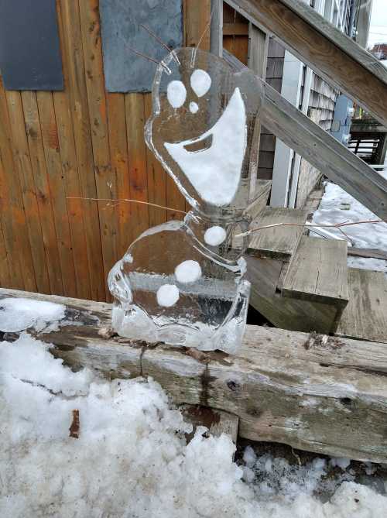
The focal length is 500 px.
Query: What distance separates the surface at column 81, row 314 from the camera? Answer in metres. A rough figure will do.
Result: 1.6
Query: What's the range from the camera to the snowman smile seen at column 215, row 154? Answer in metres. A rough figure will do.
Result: 1.3
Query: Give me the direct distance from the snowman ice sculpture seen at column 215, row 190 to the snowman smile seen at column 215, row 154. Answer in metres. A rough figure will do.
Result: 0.1
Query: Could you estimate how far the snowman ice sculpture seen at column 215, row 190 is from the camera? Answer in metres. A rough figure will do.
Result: 1.3
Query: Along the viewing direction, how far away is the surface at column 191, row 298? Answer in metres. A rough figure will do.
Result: 1.4
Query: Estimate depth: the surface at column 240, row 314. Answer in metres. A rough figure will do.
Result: 1.4
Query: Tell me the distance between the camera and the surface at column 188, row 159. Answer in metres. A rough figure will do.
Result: 1.3
